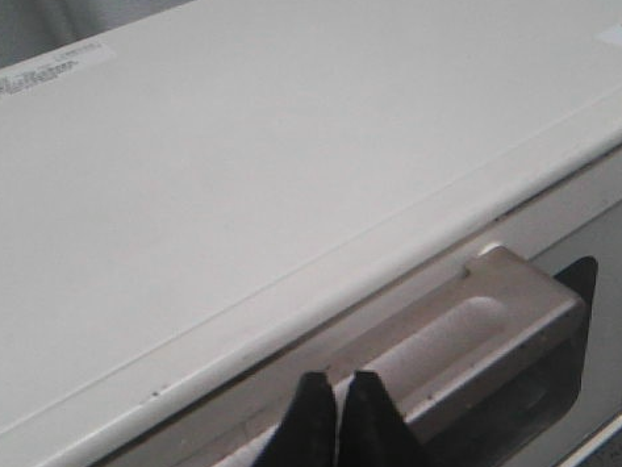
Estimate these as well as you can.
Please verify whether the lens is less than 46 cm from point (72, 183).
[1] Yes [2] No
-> 1
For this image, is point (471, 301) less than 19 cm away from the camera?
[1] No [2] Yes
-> 2
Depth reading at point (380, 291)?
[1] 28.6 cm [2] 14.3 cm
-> 2
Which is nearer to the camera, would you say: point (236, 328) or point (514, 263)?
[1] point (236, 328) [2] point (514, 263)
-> 1
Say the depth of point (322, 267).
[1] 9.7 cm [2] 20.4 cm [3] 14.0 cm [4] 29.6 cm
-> 3
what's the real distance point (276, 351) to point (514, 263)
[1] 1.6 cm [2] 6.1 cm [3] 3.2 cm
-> 2
